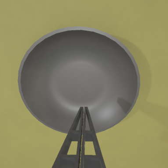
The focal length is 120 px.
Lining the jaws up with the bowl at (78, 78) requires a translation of 10 mm left and 5 mm up.
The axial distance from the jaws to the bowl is 59 mm.
